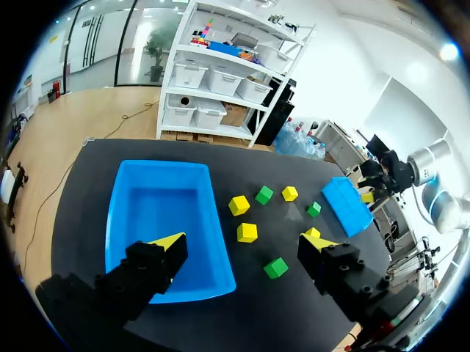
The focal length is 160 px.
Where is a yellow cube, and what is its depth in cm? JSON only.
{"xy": [247, 232], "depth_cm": 27.9}
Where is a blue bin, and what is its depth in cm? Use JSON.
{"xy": [351, 210], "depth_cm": 42.4}
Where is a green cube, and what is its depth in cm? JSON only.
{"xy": [276, 268], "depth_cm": 24.8}
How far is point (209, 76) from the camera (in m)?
1.201
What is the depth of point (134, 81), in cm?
177.4
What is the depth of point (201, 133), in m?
1.627
